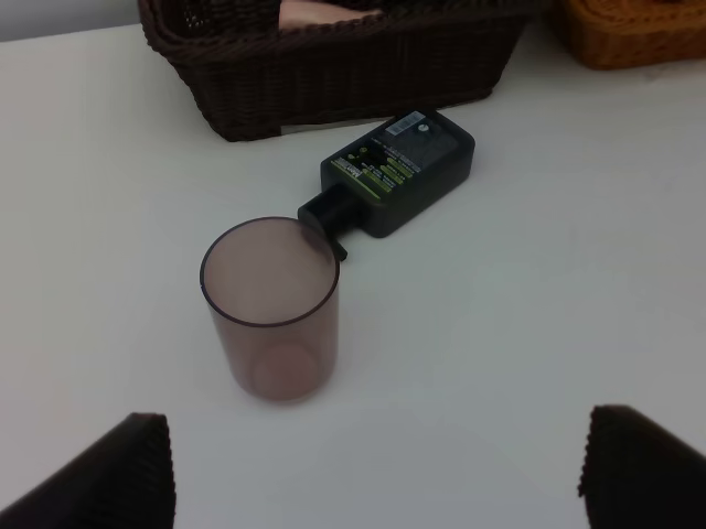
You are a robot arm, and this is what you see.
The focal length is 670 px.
Which of the translucent mauve cup at (270, 270) and the dark brown basket at (258, 77) is closer to the fingertips?
translucent mauve cup

